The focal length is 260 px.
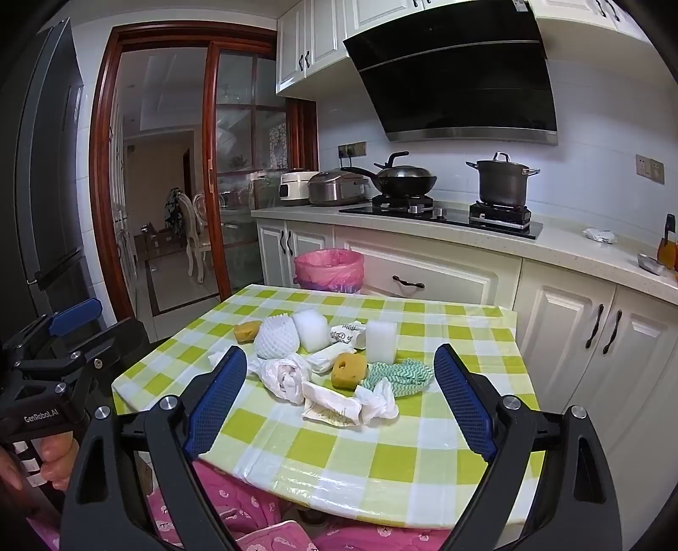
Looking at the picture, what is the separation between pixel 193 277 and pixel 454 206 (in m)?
2.936

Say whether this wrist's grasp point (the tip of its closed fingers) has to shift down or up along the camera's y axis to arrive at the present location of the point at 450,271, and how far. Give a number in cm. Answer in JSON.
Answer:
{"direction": "up", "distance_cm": 6.3}

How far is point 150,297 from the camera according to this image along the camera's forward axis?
7.721 feet

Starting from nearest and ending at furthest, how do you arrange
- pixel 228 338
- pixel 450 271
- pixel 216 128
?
pixel 228 338, pixel 450 271, pixel 216 128

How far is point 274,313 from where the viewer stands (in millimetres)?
691

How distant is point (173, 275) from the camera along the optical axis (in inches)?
119.18

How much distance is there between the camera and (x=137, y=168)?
3.833 m

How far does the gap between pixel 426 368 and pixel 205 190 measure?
165.7 centimetres

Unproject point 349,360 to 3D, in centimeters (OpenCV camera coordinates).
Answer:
(1.6, 13.9, 44.1)

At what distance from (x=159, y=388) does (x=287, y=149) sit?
74.18 inches

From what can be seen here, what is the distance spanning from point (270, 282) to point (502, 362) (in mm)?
1500

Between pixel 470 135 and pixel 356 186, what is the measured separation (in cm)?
71.0

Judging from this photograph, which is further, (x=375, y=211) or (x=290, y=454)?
(x=375, y=211)

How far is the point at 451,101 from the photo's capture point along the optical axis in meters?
0.875

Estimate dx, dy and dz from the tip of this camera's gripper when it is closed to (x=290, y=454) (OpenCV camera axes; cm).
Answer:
(-6.8, 19.9, 16.4)

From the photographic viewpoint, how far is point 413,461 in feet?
0.893

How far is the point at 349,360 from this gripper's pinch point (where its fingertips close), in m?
0.331

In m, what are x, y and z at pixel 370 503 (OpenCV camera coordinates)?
(0.035, 0.260, 0.220)

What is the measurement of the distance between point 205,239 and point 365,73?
2471 millimetres

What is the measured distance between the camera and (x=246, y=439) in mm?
312

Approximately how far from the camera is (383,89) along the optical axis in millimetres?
1030

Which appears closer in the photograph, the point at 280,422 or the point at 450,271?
the point at 280,422

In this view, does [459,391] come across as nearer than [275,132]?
Yes

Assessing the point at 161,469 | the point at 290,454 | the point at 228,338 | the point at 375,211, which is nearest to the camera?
the point at 161,469

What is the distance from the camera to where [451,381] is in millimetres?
101

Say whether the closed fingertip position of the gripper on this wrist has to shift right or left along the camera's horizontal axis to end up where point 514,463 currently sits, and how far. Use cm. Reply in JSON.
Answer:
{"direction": "right", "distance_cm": 4.8}

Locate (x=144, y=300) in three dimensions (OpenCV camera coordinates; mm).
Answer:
(-2144, 217, 2271)
